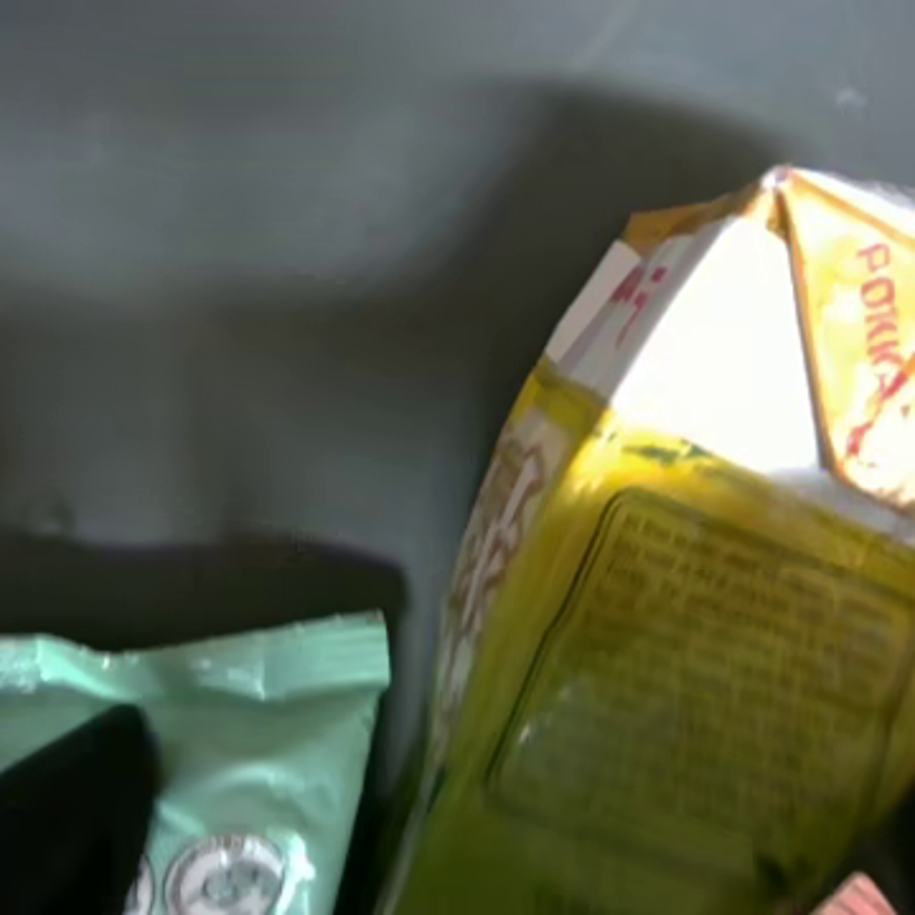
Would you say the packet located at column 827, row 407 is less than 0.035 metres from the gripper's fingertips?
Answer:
nope
